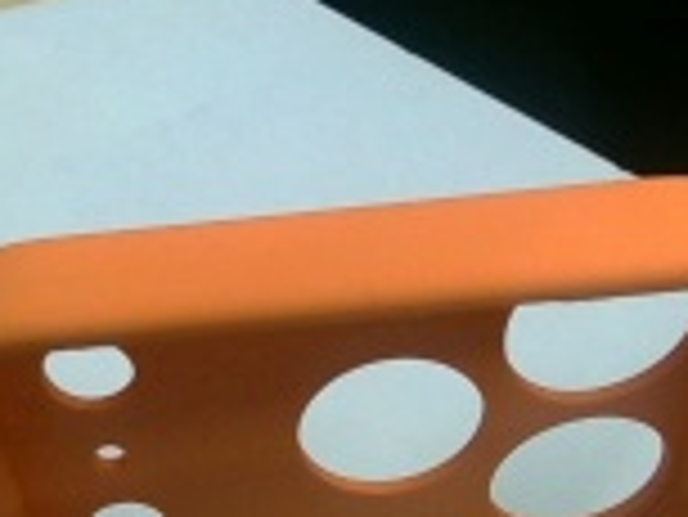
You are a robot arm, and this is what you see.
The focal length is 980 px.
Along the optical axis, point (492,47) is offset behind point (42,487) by 1.03 metres.
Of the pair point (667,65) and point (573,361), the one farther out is point (667,65).
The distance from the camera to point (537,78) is 1.08 metres.
